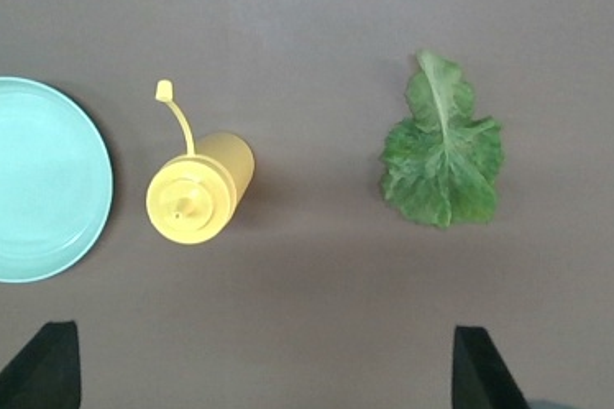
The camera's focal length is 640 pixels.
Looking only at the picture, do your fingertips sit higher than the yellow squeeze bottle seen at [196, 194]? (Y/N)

N.

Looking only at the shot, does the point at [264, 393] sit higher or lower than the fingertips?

In the shot, the point at [264, 393] appears lower than the fingertips.

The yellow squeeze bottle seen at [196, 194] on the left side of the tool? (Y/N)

Y

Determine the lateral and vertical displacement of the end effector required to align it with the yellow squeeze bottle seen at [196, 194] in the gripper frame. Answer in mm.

You'd move 69 millimeters left and 31 millimeters down.

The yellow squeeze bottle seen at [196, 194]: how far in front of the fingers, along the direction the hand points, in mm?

Looks like 279 millimeters.

